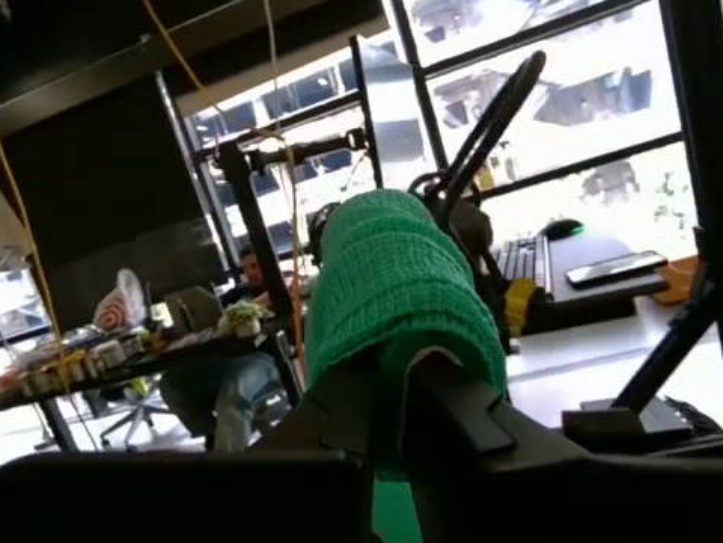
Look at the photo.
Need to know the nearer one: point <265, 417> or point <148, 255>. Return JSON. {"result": "point <265, 417>"}
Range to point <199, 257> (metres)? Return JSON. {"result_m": 3.41}
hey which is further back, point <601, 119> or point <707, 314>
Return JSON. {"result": "point <601, 119>"}
